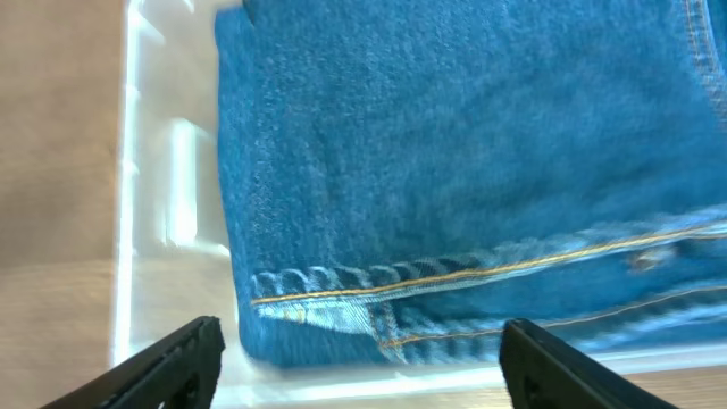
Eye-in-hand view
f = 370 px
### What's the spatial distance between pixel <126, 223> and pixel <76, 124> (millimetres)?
Roughly 248 millimeters.

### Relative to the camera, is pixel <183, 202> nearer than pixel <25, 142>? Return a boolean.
true

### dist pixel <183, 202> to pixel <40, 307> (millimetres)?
Estimated: 216 millimeters.

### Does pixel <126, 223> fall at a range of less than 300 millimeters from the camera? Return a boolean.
true

